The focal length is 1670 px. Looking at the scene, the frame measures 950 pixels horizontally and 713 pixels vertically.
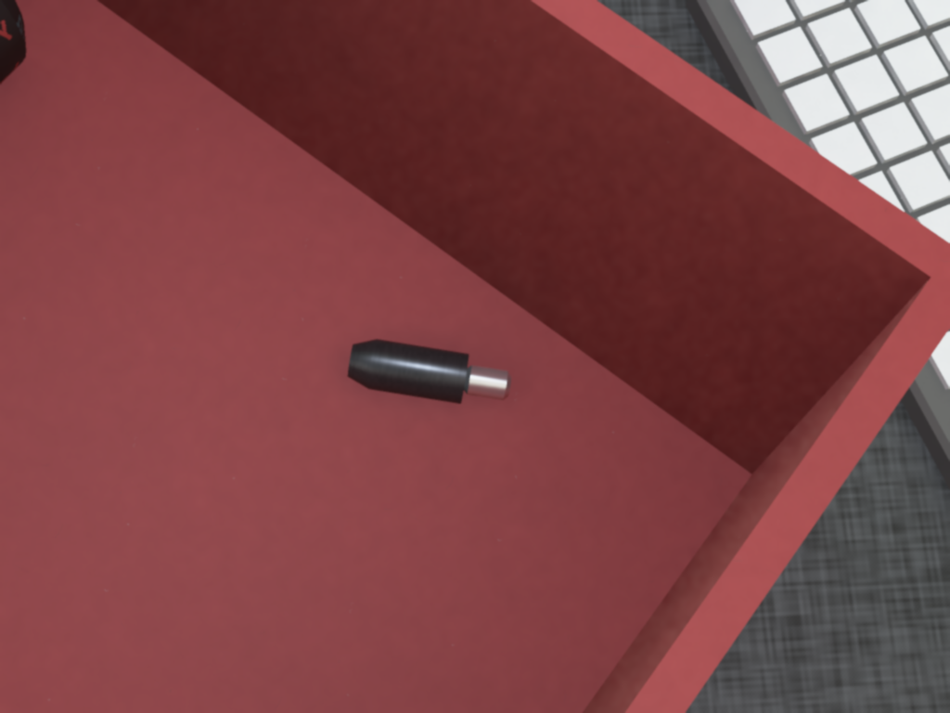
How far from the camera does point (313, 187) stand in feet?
1.768

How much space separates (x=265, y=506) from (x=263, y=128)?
0.414ft

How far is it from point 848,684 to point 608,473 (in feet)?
0.314

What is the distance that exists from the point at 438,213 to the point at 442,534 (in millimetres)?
98

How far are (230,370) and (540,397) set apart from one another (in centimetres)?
9.7

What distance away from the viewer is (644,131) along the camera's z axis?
39.0 centimetres

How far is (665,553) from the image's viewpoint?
0.509 meters

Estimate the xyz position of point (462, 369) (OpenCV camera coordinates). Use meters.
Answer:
(-0.004, 0.004, 0.506)

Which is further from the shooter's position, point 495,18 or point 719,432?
point 719,432

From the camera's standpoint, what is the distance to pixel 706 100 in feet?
1.217

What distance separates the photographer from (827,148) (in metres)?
0.542

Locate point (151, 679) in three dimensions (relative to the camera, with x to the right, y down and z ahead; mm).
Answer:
(-94, 94, 485)

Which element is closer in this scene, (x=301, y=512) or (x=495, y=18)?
(x=495, y=18)

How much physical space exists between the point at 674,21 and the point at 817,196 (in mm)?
222

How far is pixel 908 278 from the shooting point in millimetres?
368

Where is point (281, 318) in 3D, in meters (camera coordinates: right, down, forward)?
(-0.061, -0.012, 0.524)

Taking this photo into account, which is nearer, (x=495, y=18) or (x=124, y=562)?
(x=495, y=18)

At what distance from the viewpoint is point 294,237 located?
1.748 feet

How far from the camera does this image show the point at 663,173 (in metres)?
0.401

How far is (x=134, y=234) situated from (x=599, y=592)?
184mm

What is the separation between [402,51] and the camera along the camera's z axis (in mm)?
439
